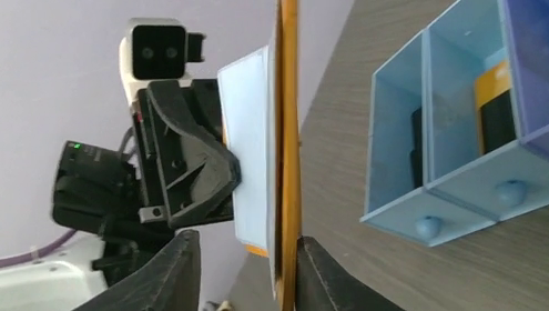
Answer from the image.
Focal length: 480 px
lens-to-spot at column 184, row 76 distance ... 380 mm
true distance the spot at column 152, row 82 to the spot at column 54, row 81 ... 476 mm
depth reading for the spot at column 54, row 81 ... 730 mm
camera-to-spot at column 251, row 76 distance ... 232 mm
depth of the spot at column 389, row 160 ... 445 mm
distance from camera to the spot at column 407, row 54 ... 459 mm
